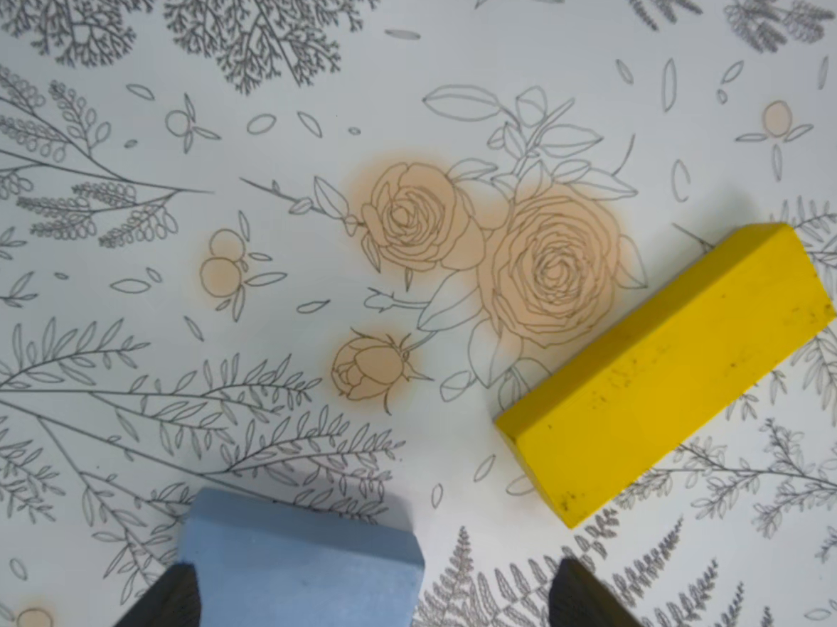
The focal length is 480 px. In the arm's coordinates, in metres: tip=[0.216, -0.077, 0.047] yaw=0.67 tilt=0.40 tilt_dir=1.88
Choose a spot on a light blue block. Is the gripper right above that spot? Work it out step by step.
Light blue block: pixel (305, 583)
Spot straight below the gripper: (347, 495)
Error right in the picture ≈ -0.012 m
Error up in the picture ≈ -0.013 m
Picture right, in the arm's axes = (cos(yaw), sin(yaw)) = (cos(0.67), sin(0.67)) = (0.784, 0.621)
Picture up, in the arm's axes = (-sin(yaw), cos(yaw)) = (-0.621, 0.784)
Move = error right × picture right + error up × picture up = -0.012 × (0.784, 0.621) + (-0.013) × (-0.621, 0.784) = (-0.001, -0.018) m
New position = tip + move = (0.216, -0.077) + (-0.001, -0.018) = (0.215, -0.095) m
Distance to move = √((-0.001)² + (-0.018)²) = 0.018 m
Lined up (within 0.02 m)? 0.018 < 0.02, so yes
